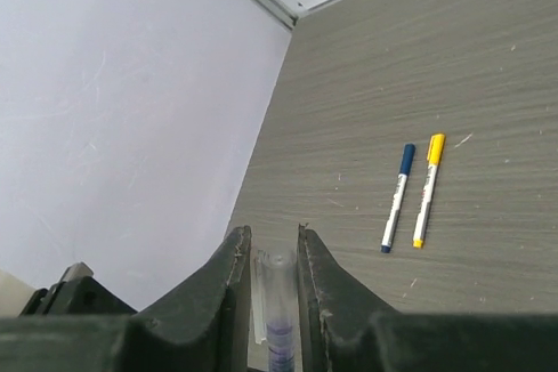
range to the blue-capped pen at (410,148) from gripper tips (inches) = 17
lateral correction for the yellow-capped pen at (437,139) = right
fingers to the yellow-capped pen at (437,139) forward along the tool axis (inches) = 12
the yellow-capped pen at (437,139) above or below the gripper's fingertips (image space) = above
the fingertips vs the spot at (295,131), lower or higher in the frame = lower
